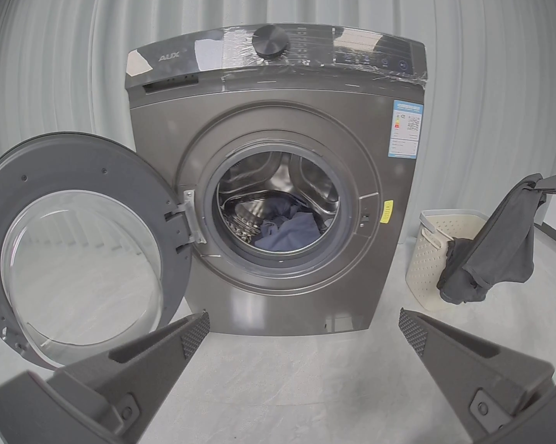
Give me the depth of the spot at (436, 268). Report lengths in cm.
56.4 cm.
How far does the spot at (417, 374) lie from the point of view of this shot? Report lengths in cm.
44.6 cm, roughly.
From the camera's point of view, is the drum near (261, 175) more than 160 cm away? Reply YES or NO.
NO.
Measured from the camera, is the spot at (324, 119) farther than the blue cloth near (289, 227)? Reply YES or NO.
NO.
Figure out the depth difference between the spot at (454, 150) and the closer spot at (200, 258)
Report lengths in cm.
by 34.5 cm
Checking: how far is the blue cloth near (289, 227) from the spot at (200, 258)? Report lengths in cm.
Straight line: 26.8 cm.
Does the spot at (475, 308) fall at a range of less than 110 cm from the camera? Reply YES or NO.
YES.
